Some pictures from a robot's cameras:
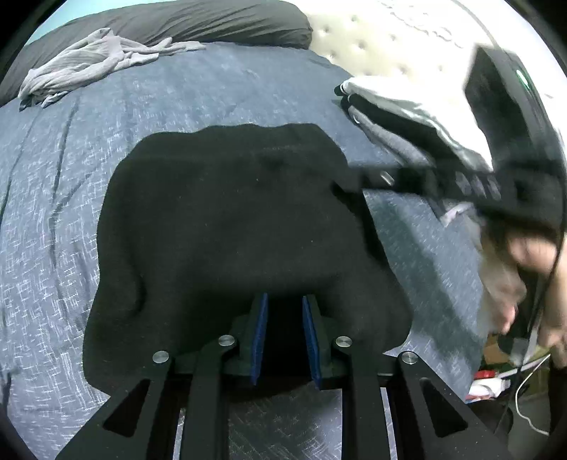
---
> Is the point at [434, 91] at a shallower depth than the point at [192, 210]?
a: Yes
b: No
b
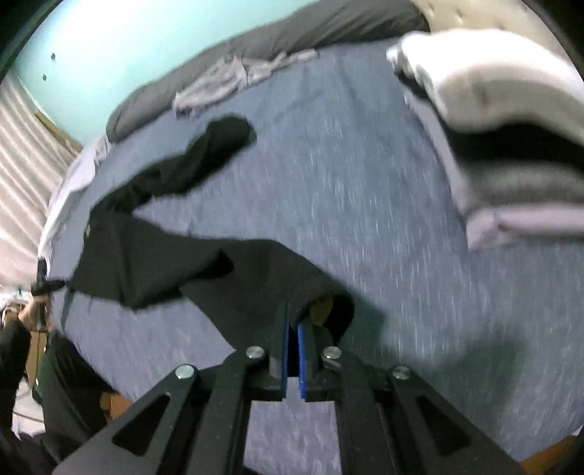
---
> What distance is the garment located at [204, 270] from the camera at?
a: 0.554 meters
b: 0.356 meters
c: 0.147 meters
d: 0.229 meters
d
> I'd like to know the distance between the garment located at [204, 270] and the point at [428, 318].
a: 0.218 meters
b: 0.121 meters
a
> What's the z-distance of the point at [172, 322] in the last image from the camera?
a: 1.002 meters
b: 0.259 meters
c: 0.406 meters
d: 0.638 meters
b
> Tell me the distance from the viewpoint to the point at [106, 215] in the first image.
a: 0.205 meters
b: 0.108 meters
b
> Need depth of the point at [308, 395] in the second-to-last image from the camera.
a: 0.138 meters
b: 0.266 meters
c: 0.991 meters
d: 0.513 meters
a
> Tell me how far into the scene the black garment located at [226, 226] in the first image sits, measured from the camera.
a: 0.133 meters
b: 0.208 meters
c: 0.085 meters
a
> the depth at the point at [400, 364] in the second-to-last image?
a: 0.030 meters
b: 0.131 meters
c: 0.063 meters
c
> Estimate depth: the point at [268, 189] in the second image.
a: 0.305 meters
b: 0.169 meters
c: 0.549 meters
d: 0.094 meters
a
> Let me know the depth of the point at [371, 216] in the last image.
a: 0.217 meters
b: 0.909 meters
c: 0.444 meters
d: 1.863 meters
a
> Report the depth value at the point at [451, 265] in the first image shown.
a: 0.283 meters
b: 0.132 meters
a
